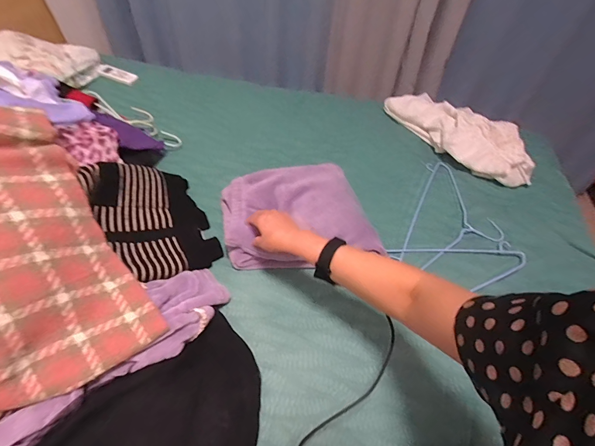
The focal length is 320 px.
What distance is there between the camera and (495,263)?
71.6 cm

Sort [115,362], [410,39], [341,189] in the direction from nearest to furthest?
1. [115,362]
2. [341,189]
3. [410,39]

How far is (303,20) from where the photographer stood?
1421 millimetres

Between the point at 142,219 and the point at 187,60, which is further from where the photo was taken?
the point at 187,60

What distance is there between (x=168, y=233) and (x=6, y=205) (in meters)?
0.28

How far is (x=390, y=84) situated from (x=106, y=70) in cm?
117.5

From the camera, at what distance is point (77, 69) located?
1091 millimetres

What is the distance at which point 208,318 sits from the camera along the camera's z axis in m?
0.55

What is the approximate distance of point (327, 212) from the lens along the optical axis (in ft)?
2.31

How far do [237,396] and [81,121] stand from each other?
2.053 ft

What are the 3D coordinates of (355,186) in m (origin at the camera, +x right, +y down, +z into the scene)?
(0.147, -0.092, 0.816)

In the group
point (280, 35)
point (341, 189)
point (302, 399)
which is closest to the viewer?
point (302, 399)

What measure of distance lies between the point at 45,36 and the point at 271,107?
1.00m

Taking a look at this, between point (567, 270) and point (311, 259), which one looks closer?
point (311, 259)

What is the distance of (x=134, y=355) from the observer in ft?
1.58

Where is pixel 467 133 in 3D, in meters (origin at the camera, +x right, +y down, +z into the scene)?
(0.483, -0.255, 0.909)

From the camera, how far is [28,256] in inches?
17.27

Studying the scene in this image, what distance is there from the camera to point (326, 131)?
1.01m

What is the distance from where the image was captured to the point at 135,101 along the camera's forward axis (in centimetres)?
105.9

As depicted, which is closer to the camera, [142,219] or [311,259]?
[311,259]

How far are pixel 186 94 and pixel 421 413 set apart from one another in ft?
3.69

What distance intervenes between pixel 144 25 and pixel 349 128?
4.219 ft

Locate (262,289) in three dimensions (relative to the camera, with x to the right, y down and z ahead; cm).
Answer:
(-7.2, 13.7, 65.0)
